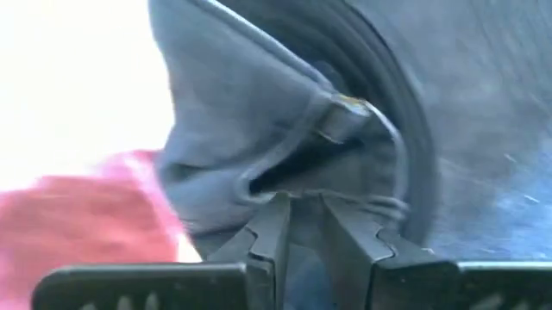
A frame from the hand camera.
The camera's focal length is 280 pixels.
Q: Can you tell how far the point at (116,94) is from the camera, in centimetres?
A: about 28.2 centimetres
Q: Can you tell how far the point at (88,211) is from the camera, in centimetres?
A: about 21.5 centimetres
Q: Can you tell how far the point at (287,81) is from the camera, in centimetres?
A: about 9.5 centimetres
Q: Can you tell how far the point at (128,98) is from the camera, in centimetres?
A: about 28.2 centimetres
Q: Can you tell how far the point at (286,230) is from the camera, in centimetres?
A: about 8.7 centimetres
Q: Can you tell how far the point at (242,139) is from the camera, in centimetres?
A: about 11.1 centimetres
